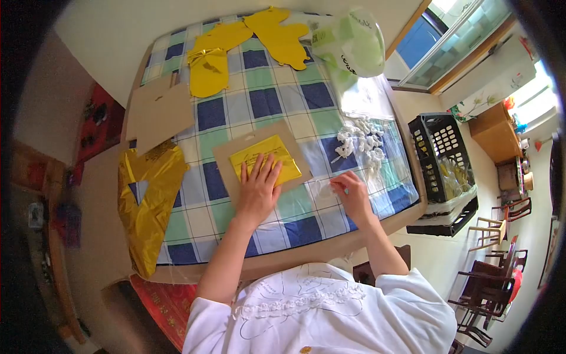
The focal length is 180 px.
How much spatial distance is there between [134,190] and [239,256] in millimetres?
335

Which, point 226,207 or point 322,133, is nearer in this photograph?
point 226,207

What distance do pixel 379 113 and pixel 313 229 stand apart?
40.4 cm

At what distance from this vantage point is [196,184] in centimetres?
38.1

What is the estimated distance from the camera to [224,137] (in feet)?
1.355

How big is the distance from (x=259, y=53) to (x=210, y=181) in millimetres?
415

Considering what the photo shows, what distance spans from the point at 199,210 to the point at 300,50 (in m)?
0.562

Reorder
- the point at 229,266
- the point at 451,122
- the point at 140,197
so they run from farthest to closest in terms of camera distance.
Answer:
the point at 451,122, the point at 140,197, the point at 229,266

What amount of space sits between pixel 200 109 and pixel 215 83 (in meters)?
0.086

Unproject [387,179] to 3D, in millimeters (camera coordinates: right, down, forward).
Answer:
(278, 10, 452)

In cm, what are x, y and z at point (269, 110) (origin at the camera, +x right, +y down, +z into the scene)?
(-4.7, -16.7, 44.2)

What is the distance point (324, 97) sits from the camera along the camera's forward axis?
1.533 ft

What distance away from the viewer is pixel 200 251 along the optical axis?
354mm

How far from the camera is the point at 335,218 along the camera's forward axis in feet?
1.340

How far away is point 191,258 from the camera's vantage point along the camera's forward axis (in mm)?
346

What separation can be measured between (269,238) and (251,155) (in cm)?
19.1

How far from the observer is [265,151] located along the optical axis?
0.411 meters

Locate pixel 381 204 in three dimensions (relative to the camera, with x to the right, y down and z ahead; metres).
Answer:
(0.243, 0.075, 0.423)

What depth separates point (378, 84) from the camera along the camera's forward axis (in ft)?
1.718

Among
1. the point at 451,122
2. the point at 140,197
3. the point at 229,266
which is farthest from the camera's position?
the point at 451,122

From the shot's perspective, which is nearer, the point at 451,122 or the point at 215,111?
the point at 215,111

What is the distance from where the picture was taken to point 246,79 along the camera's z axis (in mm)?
450

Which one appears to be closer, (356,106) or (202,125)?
(202,125)
